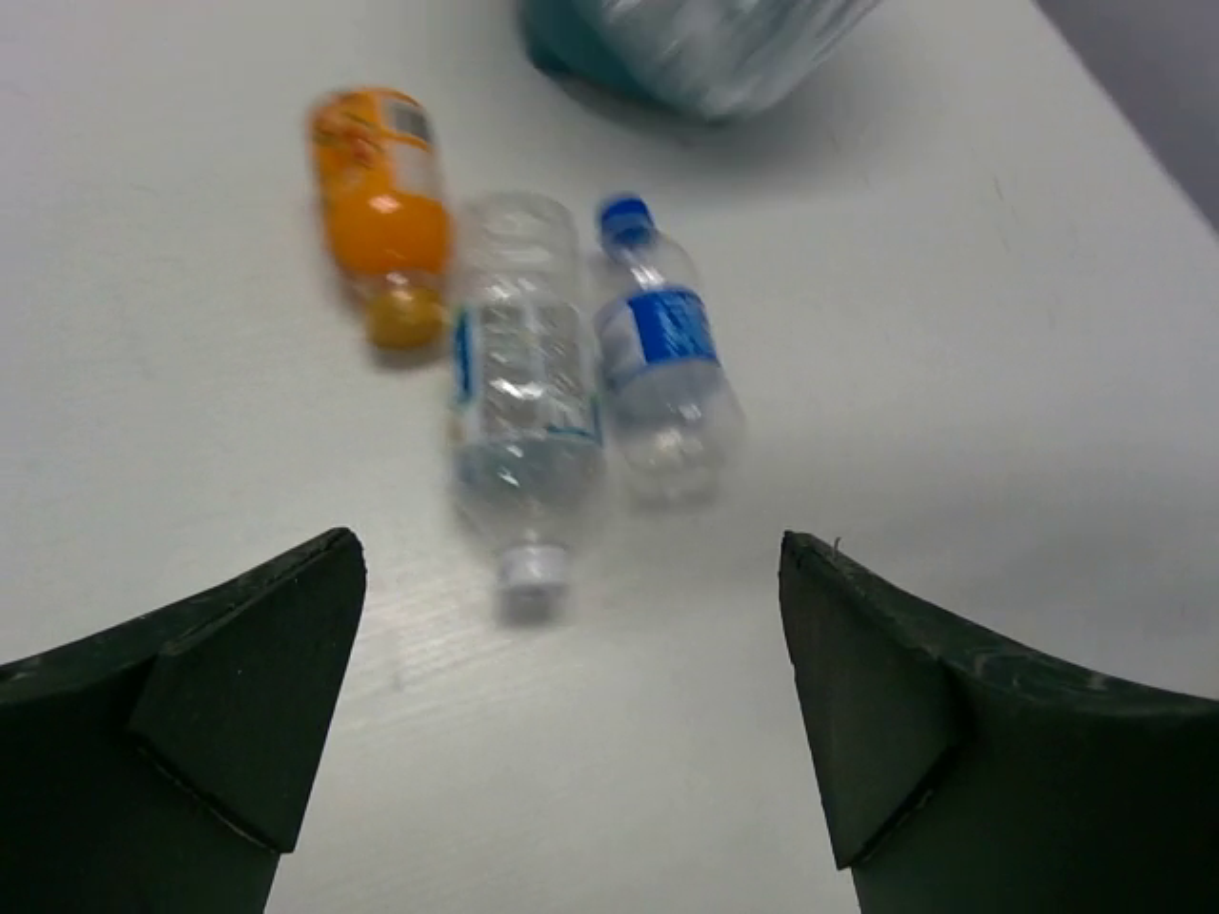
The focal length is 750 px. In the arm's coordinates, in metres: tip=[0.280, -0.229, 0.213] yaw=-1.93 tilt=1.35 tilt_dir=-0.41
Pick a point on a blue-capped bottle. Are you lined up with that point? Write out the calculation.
Blue-capped bottle: pixel (675, 417)
Spot straight below the gripper: (484, 699)
Gap right in the image ~ 0.075 m
Gap up in the image ~ 0.122 m
Image right, in the arm's axes = (cos(yaw), sin(yaw)) = (cos(-1.93), sin(-1.93)) = (-0.352, -0.936)
Image up, in the arm's axes = (-sin(yaw), cos(yaw)) = (0.936, -0.352)
Move = gap right * image right + gap up * image up = 0.075 * (-0.352, -0.936) + 0.122 * (0.936, -0.352) = (0.088, -0.113) m
Goal = tip + move = (0.280, -0.229) + (0.088, -0.113) = (0.368, -0.342) m
Length of the move = sqrt(0.088**2 + (-0.113)**2) = 0.143 m
Lined up (within 0.02 m)? 0.143 >= 0.02, so no
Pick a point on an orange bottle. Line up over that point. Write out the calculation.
Orange bottle: pixel (374, 153)
Spot straight below the gripper: (484, 699)
Gap right in the image ~ -0.075 m
Gap up in the image ~ 0.233 m
Image right, in the arm's axes = (cos(yaw), sin(yaw)) = (cos(-1.93), sin(-1.93)) = (-0.352, -0.936)
Image up, in the arm's axes = (-sin(yaw), cos(yaw)) = (0.936, -0.352)
Move = gap right * image right + gap up * image up = -0.075 * (-0.352, -0.936) + 0.233 * (0.936, -0.352) = (0.244, -0.012) m
Goal = tip + move = (0.280, -0.229) + (0.244, -0.012) = (0.524, -0.241) m
Length of the move = sqrt(0.244**2 + (-0.012)**2) = 0.244 m
Lined up before the move (within 0.02 m)? 0.244 >= 0.02, so no
